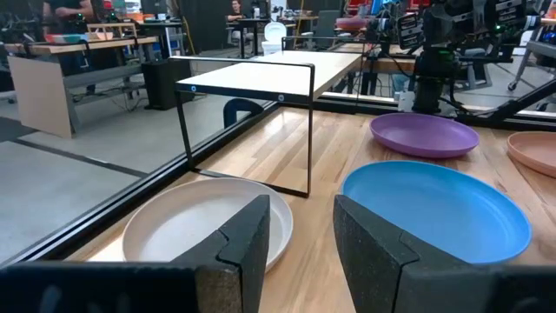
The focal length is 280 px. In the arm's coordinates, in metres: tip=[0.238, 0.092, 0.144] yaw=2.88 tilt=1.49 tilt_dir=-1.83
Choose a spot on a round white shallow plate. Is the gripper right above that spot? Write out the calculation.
Round white shallow plate: at (180, 216)
Spot straight below the gripper: below the image
Offset right in the image ≈ -0.141 m
Offset up in the image ≈ 0.201 m
Image right, in the arm's axes = (cos(yaw), sin(yaw)) = (cos(2.88), sin(2.88)) = (-0.966, 0.259)
Image up, in the arm's axes = (-sin(yaw), cos(yaw)) = (-0.259, -0.966)
Move = offset right * image right + offset up * image up = -0.141 * (-0.966, 0.259) + 0.201 * (-0.259, -0.966) = (0.084, -0.231) m
Goal = tip + move = (0.238, 0.092) + (0.084, -0.231) = (0.322, -0.139) m
Length of the move = sqrt(0.084^2 + (-0.231)^2) = 0.246 m
Lined up (within 0.02 m)? 0.246 >= 0.02, so no
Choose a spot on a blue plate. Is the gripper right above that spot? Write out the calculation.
Blue plate: at (440, 204)
Spot straight below the gripper: below the image
Offset right in the image ≈ 0.195 m
Offset up in the image ≈ 0.215 m
Image right, in the arm's axes = (cos(yaw), sin(yaw)) = (cos(2.88), sin(2.88)) = (-0.966, 0.259)
Image up, in the arm's axes = (-sin(yaw), cos(yaw)) = (-0.259, -0.966)
Move = offset right * image right + offset up * image up = 0.195 * (-0.966, 0.259) + 0.215 * (-0.259, -0.966) = (-0.244, -0.157) m
Goal = tip + move = (0.238, 0.092) + (-0.244, -0.157) = (-0.006, -0.065) m
Length of the move = sqrt((-0.244)^2 + (-0.157)^2) = 0.290 m
Lined up (within 0.02 m)? 0.290 >= 0.02, so no
